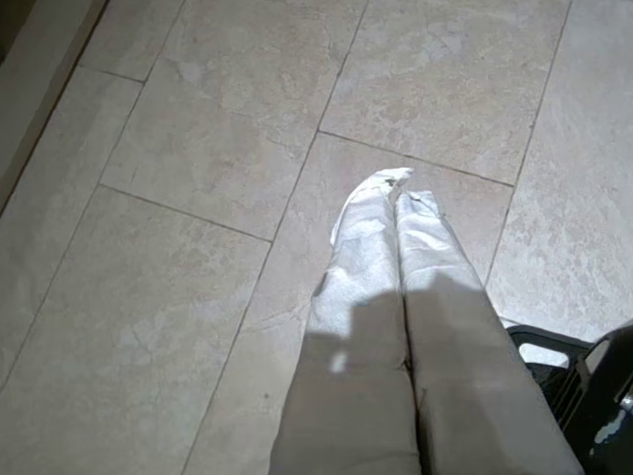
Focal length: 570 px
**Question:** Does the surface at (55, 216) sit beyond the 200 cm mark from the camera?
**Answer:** nope

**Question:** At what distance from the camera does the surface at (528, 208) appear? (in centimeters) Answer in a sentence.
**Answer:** It's roughly 90 cm from the lens.

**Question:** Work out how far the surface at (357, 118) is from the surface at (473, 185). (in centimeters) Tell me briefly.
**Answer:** Around 23 cm, point to point.

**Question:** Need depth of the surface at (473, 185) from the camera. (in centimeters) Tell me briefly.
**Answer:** 92 cm or so.

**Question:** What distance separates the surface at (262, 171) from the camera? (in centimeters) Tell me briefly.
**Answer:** Estimated at 98 cm.

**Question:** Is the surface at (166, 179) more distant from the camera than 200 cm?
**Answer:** nope

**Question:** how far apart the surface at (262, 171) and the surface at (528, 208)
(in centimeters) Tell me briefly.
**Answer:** roughly 44 cm

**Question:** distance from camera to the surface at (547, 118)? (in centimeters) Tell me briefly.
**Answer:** 93 cm.

